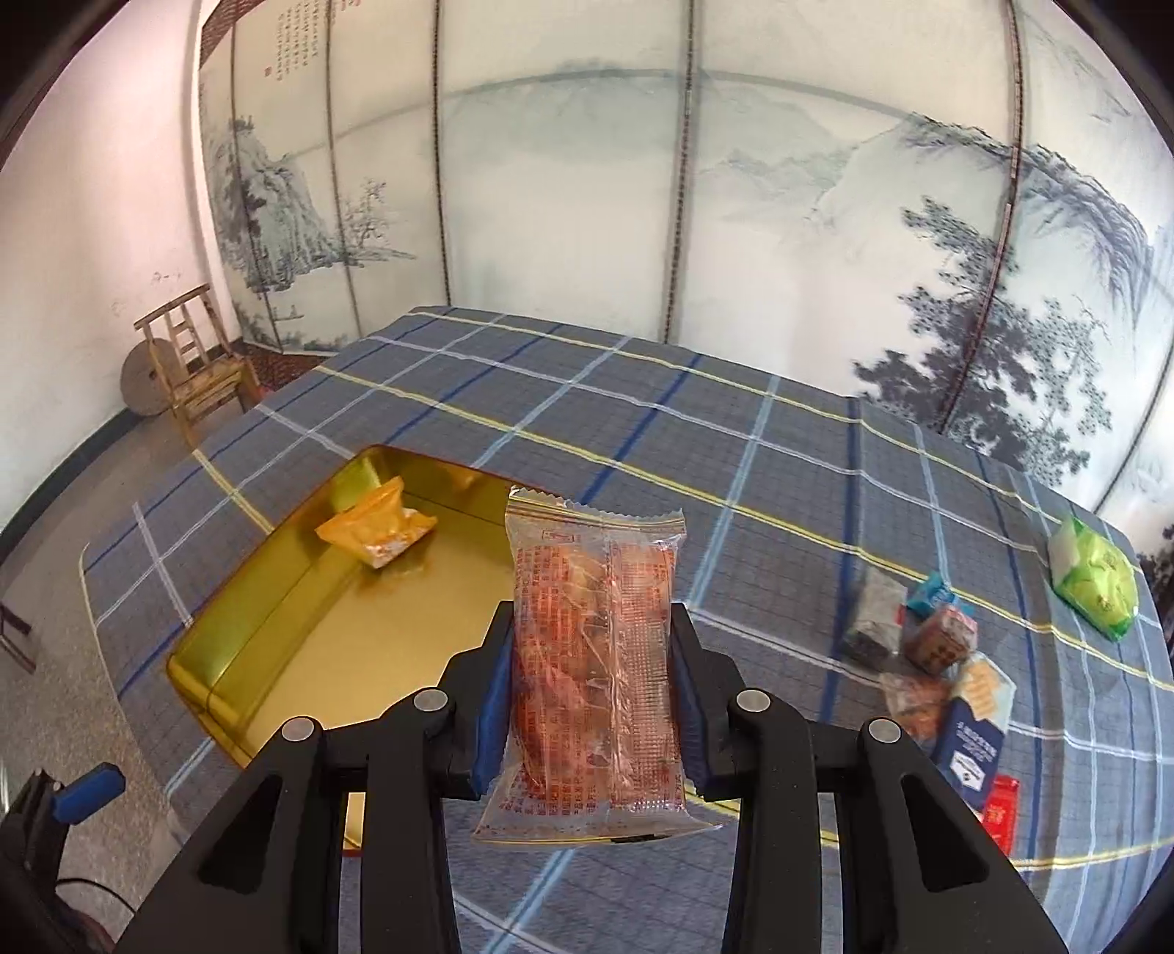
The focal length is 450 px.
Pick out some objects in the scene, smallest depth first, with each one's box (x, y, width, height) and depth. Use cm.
1. brown snack box: [905, 604, 72, 72]; 21.1 cm
2. gold metal tray: [167, 446, 346, 321]; 25.7 cm
3. small blue box: [906, 571, 67, 49]; 26.3 cm
4. orange snack packet: [316, 476, 121, 93]; 28.5 cm

